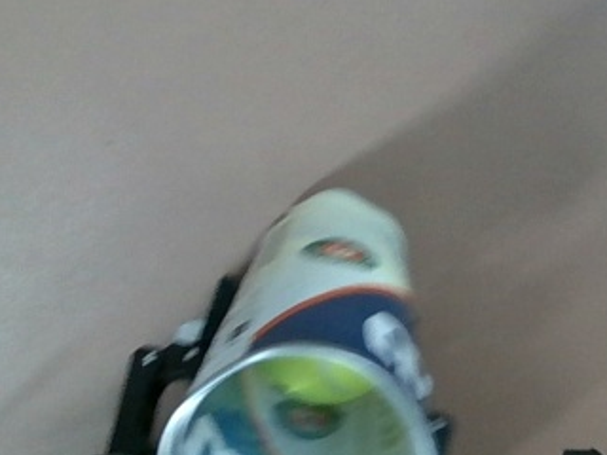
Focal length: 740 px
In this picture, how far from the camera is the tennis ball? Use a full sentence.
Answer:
The range from the camera to the tennis ball is 25.1 cm.
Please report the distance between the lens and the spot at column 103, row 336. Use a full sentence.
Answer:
The spot at column 103, row 336 has a depth from the camera of 42.5 cm.
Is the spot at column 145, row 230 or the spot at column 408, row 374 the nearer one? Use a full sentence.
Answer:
Of the spot at column 145, row 230 and the spot at column 408, row 374, the lower depth value goes to the spot at column 408, row 374.
